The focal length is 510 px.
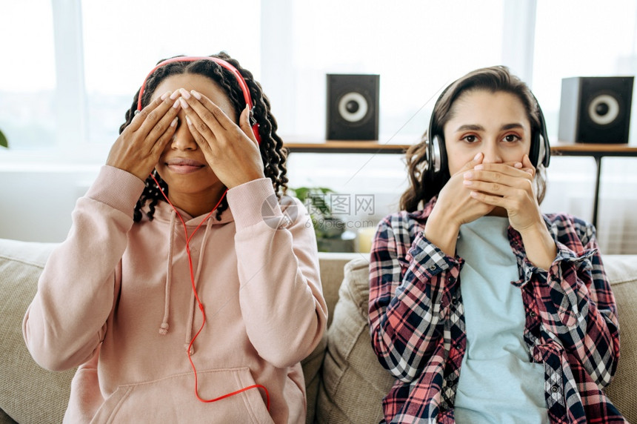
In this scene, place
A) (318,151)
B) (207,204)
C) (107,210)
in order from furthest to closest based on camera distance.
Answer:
(318,151), (207,204), (107,210)

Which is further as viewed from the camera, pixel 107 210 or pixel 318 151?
pixel 318 151

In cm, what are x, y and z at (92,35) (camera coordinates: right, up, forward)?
(-118, 92, 265)

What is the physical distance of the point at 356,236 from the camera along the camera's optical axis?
1412 mm

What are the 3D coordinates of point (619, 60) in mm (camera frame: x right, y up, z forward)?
(1379, 694, 2316)

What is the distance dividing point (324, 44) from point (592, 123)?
49.0 inches

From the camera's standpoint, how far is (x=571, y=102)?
2031 millimetres

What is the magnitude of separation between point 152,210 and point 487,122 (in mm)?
716

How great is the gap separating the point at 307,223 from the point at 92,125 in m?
2.11

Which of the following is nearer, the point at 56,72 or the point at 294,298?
the point at 294,298

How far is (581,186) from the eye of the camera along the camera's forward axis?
2.46 m

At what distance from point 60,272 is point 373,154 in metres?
1.36

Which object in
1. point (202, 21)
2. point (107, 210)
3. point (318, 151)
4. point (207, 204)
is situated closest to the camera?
point (107, 210)

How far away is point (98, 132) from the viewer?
2.77 m

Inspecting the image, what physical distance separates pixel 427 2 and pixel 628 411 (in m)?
1.73

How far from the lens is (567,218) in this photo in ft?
3.90

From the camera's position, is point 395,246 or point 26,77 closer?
point 395,246

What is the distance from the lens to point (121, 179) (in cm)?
90

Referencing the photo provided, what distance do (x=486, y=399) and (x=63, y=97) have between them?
2597 mm

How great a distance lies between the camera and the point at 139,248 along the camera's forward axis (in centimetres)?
100

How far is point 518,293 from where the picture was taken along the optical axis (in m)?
1.05

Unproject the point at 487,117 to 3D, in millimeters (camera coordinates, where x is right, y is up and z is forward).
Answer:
(349, 196, 1048)

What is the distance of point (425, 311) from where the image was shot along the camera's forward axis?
1.00 m
